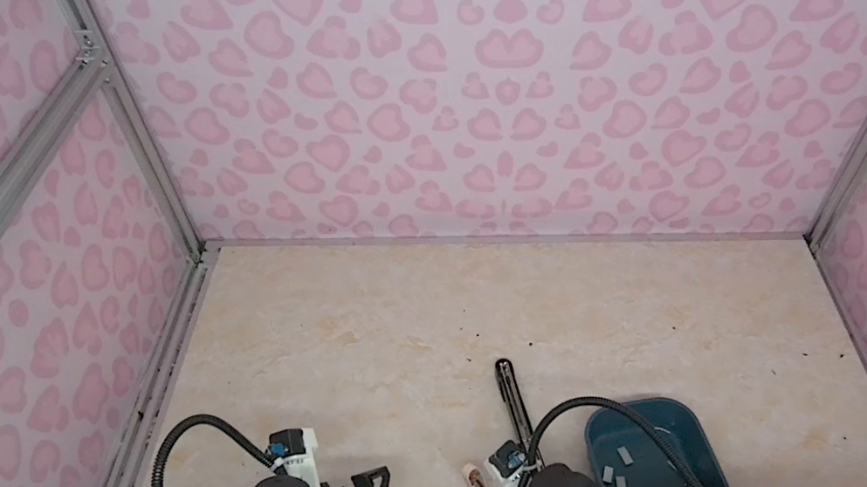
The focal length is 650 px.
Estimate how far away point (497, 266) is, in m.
1.199
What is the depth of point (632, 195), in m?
1.205
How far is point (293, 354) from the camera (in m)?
1.076
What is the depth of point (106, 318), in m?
1.010
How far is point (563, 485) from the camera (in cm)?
64.9
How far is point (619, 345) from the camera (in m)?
1.083
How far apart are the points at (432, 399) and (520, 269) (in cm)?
31.2
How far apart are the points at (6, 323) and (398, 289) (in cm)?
57.5
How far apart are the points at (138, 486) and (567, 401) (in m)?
0.652
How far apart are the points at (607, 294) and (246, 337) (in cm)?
62.7
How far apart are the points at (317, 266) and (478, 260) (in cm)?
29.9
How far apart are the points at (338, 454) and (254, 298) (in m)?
0.364
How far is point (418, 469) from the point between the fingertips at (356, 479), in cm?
12.7
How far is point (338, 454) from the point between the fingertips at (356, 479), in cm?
12.8
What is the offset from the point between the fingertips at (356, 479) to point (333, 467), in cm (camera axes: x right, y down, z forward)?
-5.5, 1.6, 12.2
